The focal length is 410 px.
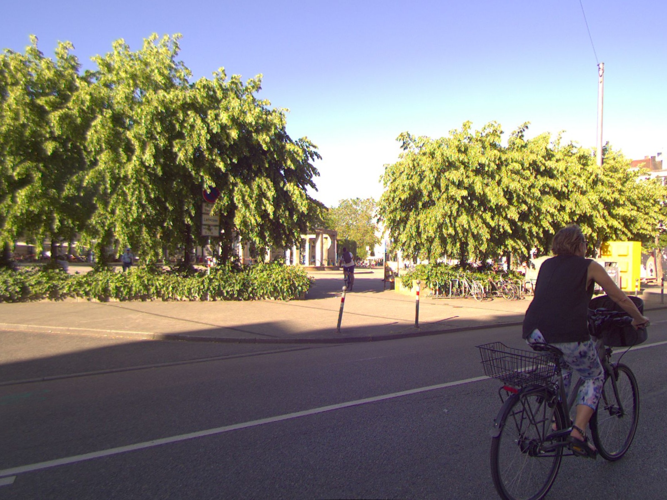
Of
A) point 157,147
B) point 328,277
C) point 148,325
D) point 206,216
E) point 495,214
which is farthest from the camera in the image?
point 328,277

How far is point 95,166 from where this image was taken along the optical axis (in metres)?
12.0

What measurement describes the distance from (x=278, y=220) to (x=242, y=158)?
2322mm

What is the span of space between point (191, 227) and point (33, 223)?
4330 mm

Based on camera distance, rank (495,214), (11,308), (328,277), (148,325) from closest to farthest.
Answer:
(148,325) → (11,308) → (495,214) → (328,277)

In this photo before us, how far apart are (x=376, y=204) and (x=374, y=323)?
846 cm

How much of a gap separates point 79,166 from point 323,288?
9.25m

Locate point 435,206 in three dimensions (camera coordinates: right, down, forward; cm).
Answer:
(385, -156, 1521)

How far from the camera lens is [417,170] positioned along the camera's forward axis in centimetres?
1644

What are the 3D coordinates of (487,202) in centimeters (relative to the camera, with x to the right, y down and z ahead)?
(628, -185, 1630)

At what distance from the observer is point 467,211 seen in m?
15.8

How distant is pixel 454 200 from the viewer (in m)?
15.7

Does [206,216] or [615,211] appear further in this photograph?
[615,211]

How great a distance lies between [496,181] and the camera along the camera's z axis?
16056 mm

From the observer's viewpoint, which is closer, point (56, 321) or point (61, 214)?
point (56, 321)

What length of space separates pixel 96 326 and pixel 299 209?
7370mm

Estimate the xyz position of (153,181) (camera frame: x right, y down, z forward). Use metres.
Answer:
(-5.24, -1.94, 12.42)

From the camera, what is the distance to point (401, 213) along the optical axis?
16.9m

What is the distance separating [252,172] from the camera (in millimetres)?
13949

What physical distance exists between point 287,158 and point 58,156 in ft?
24.3

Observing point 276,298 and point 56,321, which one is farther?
point 276,298

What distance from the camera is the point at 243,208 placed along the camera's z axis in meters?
13.5

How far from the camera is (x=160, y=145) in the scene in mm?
12813
